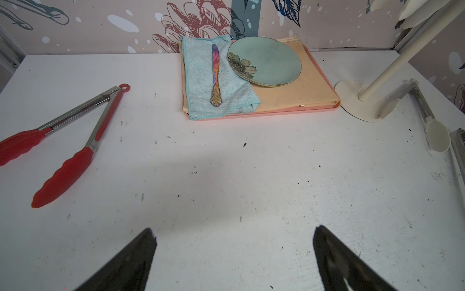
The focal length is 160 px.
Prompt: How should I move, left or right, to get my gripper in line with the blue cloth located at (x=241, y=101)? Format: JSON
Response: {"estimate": "right"}

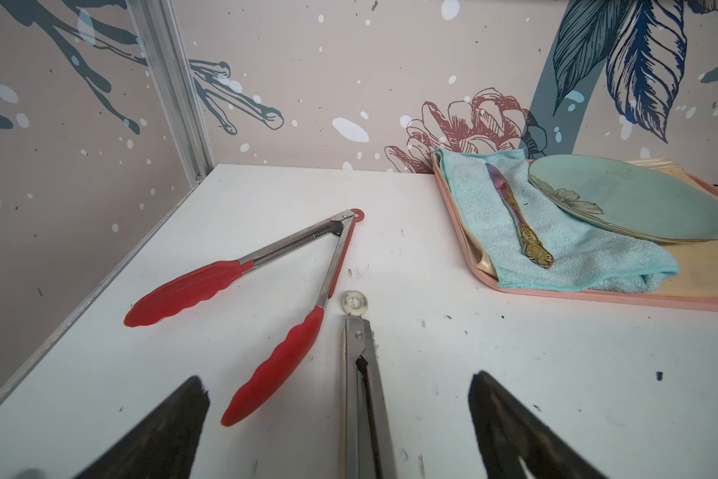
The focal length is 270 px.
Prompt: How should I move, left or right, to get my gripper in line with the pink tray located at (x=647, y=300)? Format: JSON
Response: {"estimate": "right"}

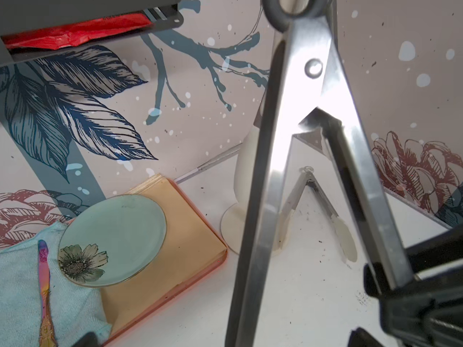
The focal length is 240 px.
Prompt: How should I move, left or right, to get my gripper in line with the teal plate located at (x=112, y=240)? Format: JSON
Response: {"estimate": "left"}

